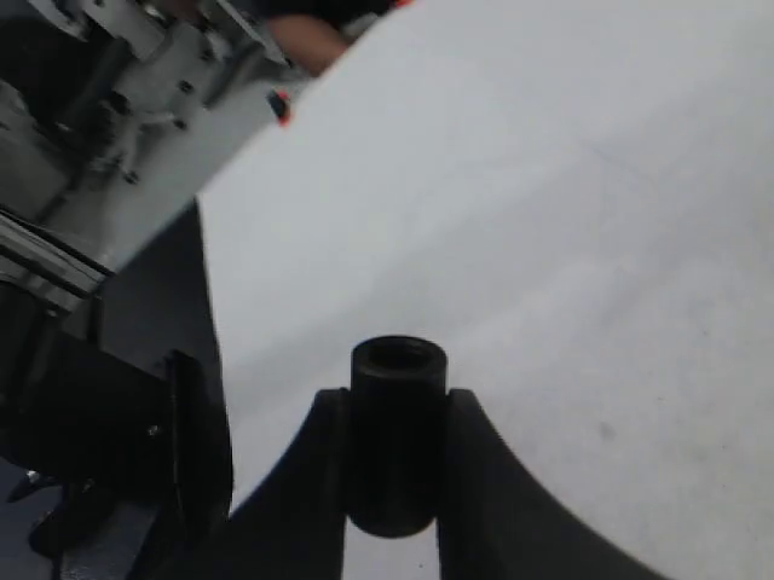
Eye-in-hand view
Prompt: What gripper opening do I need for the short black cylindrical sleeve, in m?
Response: 0.017

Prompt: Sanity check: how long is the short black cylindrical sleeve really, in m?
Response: 0.037

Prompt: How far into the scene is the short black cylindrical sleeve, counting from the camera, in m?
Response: 0.103

